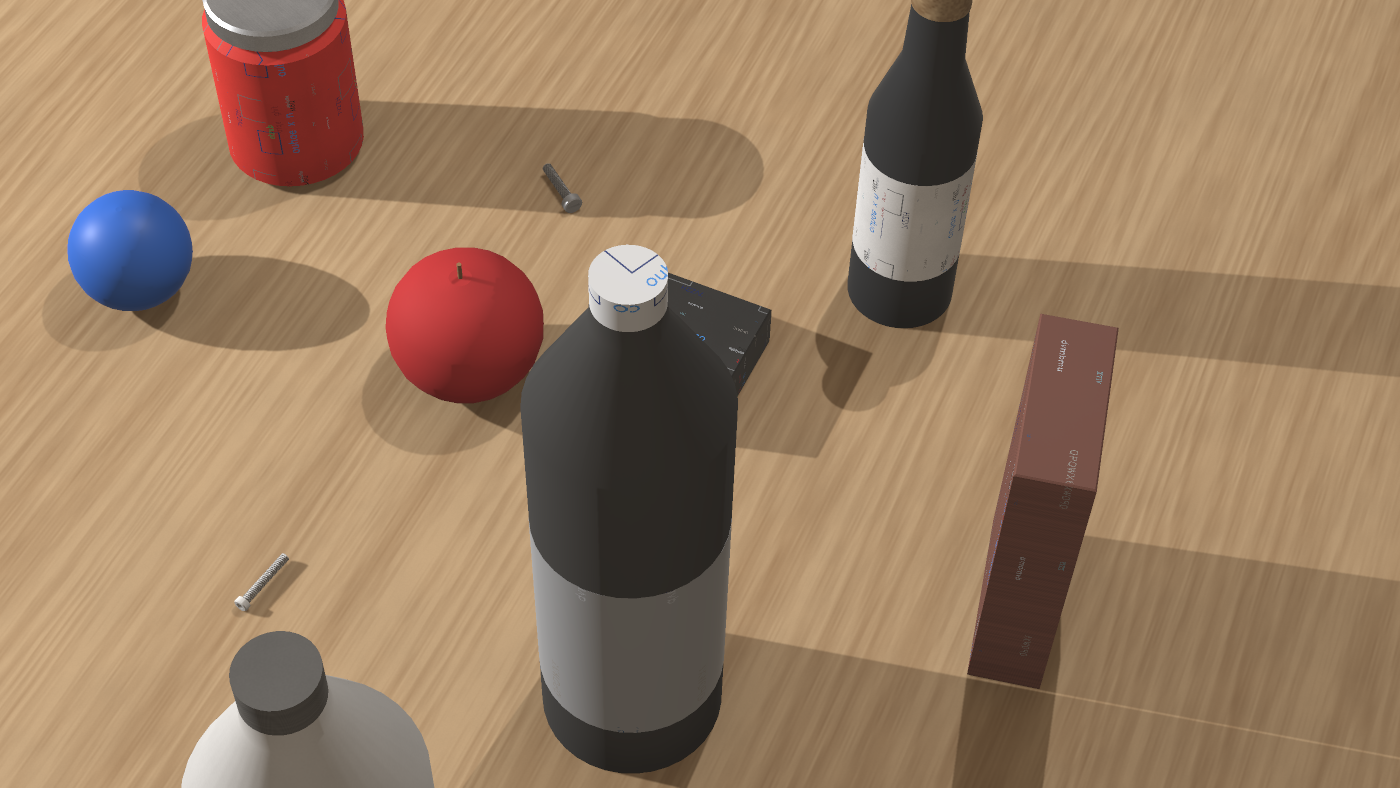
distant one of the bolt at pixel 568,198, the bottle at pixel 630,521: the bolt
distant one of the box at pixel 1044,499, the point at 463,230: the point at 463,230
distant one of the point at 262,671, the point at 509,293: the point at 509,293
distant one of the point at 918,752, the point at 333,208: the point at 333,208
